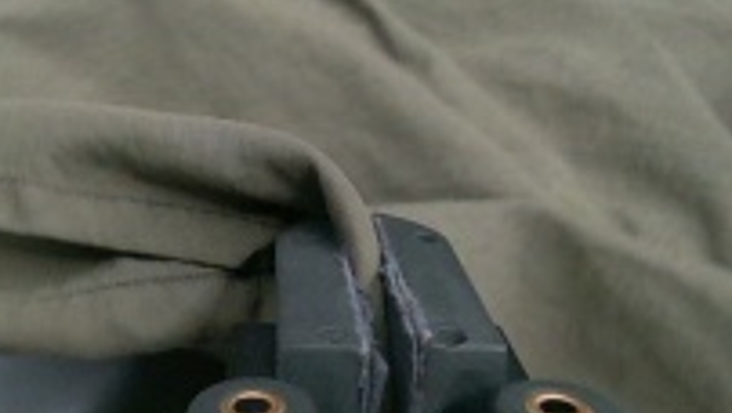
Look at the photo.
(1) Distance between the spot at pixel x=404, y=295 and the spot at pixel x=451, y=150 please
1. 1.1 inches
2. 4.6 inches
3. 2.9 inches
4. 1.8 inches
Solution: 2.
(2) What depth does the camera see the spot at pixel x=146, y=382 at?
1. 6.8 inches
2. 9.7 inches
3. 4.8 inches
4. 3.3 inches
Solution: 1.
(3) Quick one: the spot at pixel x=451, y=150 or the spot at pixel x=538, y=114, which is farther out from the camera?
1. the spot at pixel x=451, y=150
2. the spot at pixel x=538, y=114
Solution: 2.
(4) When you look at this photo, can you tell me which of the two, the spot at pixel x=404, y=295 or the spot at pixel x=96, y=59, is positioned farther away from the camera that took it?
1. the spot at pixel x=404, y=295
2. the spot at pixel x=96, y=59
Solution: 2.
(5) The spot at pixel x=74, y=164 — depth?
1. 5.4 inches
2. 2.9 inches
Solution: 1.
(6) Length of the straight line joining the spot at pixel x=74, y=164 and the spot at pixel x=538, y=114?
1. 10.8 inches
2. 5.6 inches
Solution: 2.
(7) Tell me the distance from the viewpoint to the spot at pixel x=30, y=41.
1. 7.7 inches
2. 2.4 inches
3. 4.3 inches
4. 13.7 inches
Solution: 1.
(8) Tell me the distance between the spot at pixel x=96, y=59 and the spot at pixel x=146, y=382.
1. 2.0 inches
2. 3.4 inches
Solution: 2.
